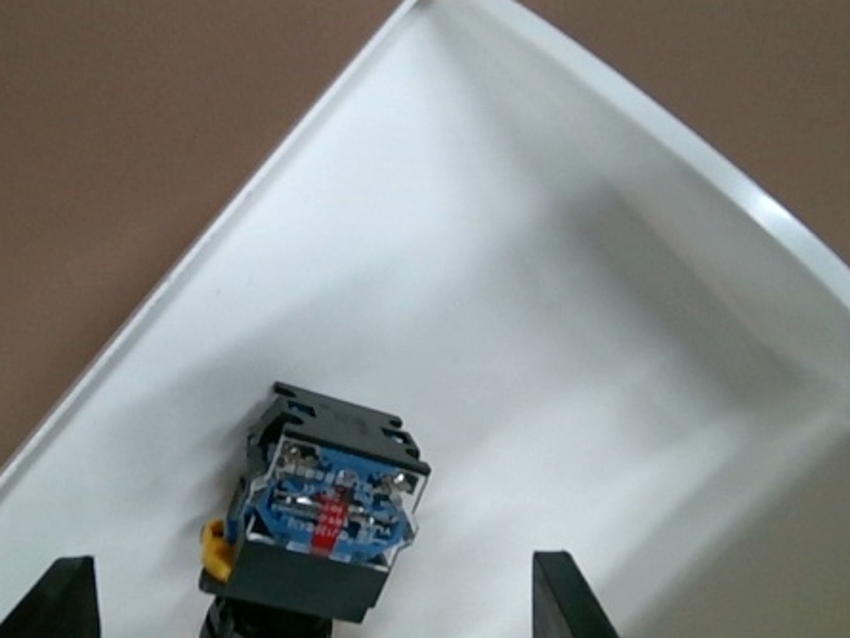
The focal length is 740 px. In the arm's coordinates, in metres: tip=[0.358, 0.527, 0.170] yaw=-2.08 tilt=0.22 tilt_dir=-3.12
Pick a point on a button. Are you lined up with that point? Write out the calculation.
Button: at (318, 533)
Going straight down, the gripper lands at: (314, 566)
Error right in the image ≈ 0.001 m
Error up in the image ≈ 0.013 m
Image right, in the arm's axes = (cos(yaw), sin(yaw)) = (cos(-2.08), sin(-2.08)) = (-0.487, -0.873)
Image up, in the arm's axes = (-sin(yaw), cos(yaw)) = (0.873, -0.487)
Move = error right × image right + error up × image up = 0.001 × (-0.487, -0.873) + 0.013 × (0.873, -0.487) = (0.011, -0.007) m
New position = tip + move = (0.358, 0.527) + (0.011, -0.007) = (0.369, 0.520) m
Length of the move = √(0.011² + (-0.007)²) = 0.013 m
Lined up (within 0.02 m)? 0.013 < 0.02, so yes
